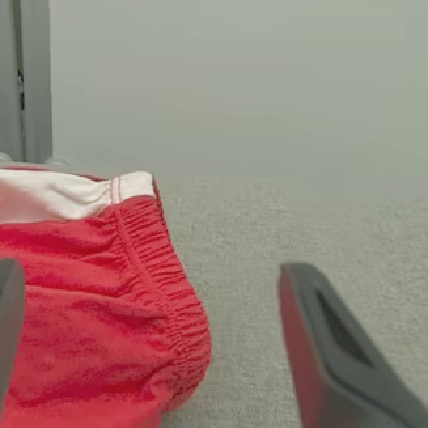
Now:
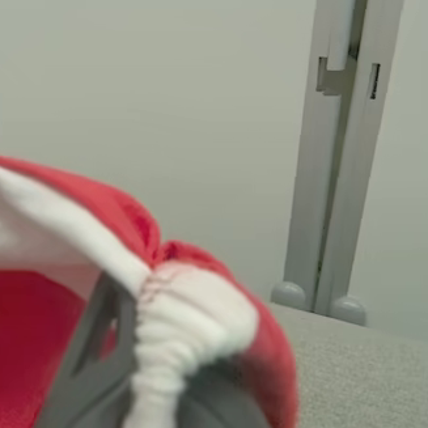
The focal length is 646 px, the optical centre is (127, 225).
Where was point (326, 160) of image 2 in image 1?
[7, 23]
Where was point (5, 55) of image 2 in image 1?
out of view
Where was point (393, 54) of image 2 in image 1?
out of view
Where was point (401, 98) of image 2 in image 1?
out of view
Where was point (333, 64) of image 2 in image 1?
out of view
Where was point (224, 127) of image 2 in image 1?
out of view
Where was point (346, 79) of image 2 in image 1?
out of view
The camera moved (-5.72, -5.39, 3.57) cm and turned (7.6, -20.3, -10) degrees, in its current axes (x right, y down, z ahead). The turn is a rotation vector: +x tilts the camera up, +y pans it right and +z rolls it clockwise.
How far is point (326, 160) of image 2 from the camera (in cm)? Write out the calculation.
Same point in image 1: (7, 23)
Lens distortion: small
With the camera's turn undone = (7, 23) rotated by (-7.6, 20.3, 10) degrees = (266, 116)
Parallax in x = 266 - 326 = -60 px
Pixels from centre = 266 - 127 = 139 px
Depth = (focal length · move right - pixels from centre · move ahead) / parallax = (646 · (-5.72) - 139 · 3.57) / (-60) = (-3695.12 - 496.23) / (-60) = -4191.35 / (-60) = 69.9 cm
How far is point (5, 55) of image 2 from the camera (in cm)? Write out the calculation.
Same point in image 1: out of view, so can't triangulate
Depth ≈ 83.0 cm
